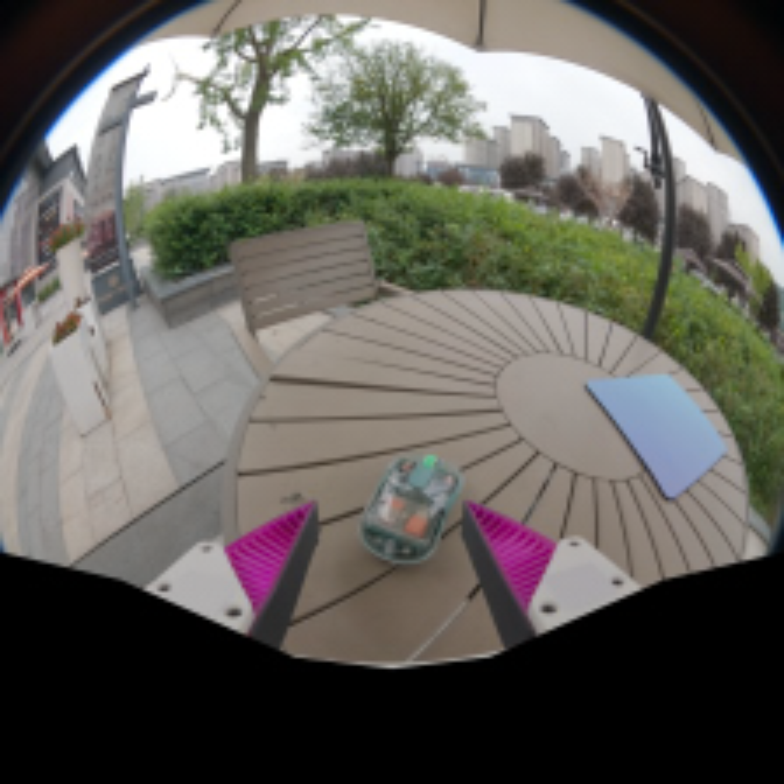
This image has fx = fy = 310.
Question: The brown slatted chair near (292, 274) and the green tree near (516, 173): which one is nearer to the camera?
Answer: The brown slatted chair

